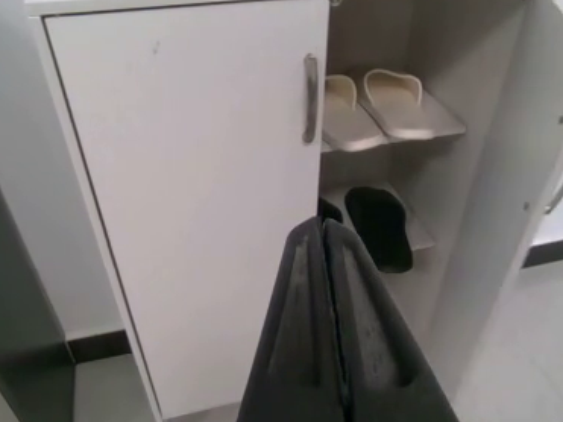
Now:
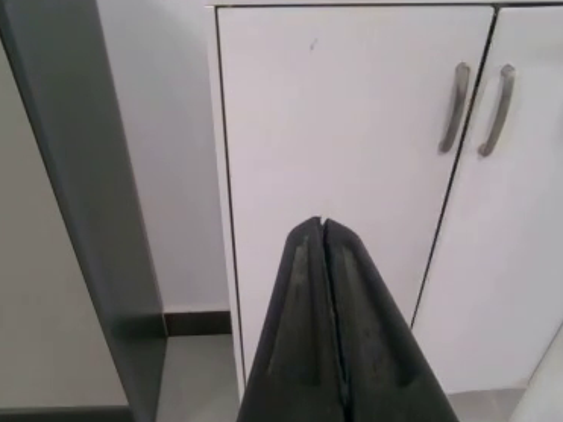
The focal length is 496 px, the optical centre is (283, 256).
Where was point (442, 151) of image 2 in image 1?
[306, 141]
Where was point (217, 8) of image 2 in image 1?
[44, 18]
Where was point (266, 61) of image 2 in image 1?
[108, 70]
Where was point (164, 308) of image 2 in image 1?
[66, 336]
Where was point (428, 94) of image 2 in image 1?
[281, 88]
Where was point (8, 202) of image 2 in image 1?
out of view
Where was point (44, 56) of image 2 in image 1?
out of view
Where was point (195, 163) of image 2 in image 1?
[70, 181]
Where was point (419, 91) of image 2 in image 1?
[271, 85]
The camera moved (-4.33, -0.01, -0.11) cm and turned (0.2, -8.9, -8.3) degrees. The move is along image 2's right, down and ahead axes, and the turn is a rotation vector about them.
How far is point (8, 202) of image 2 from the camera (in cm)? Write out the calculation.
In image 1: out of view, so can't triangulate
Depth ≈ 51.9 cm
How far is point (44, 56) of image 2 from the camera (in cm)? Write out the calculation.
In image 1: out of view, so can't triangulate
Depth ≈ 47.7 cm
